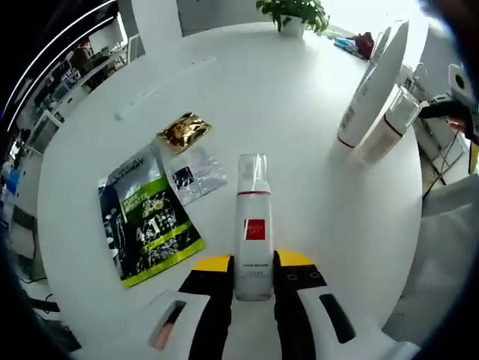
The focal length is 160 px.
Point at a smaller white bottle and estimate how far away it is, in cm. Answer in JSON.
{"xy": [253, 239], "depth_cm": 10.1}
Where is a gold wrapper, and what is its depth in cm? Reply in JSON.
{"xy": [182, 134], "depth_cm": 20.0}
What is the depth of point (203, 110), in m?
0.223
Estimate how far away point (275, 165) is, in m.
0.175
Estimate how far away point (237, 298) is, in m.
0.085
